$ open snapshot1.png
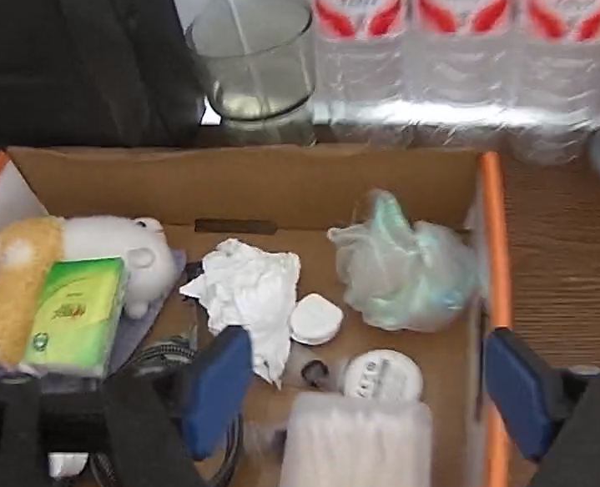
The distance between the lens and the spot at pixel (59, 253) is 35.4 centimetres.
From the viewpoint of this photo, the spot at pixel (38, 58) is 34.5 centimetres away.
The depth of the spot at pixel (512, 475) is 28.1 centimetres.
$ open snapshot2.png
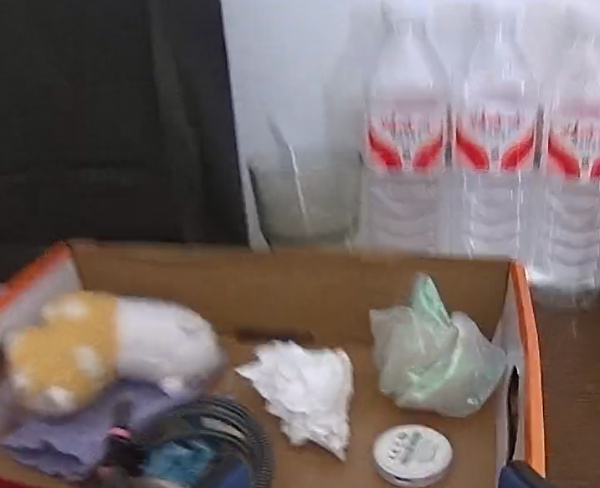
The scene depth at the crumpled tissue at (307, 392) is 33.2 centimetres.
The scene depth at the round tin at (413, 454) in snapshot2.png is 30.4 centimetres.
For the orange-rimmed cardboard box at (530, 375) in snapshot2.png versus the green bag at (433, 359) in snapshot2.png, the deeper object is the green bag.
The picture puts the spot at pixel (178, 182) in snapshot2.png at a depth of 42.3 centimetres.
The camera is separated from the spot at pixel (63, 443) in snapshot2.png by 31.3 centimetres.
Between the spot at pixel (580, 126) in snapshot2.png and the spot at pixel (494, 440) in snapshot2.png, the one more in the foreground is the spot at pixel (494, 440) in snapshot2.png.
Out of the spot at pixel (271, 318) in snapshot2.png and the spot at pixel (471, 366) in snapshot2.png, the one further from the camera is the spot at pixel (271, 318) in snapshot2.png.
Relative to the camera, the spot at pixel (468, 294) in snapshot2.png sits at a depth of 38.0 centimetres.
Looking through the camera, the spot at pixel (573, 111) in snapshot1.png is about 36.7 centimetres away.
